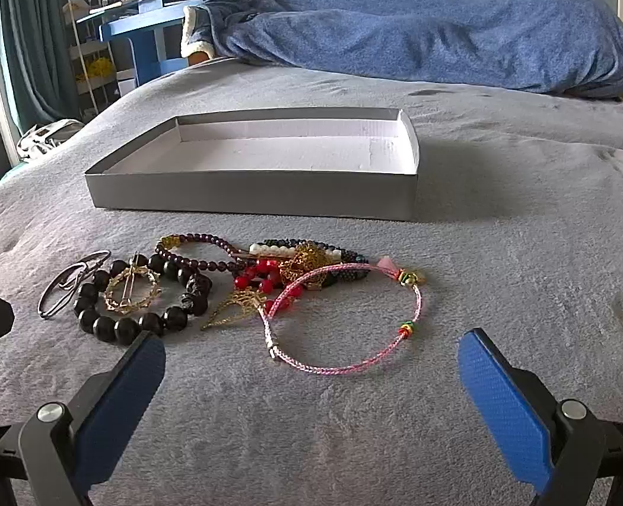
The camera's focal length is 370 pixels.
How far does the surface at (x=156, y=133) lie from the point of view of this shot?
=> 39.9 centimeters.
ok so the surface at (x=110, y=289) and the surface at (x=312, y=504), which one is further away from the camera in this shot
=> The surface at (x=110, y=289).
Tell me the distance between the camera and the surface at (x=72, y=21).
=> 144.4 centimeters.
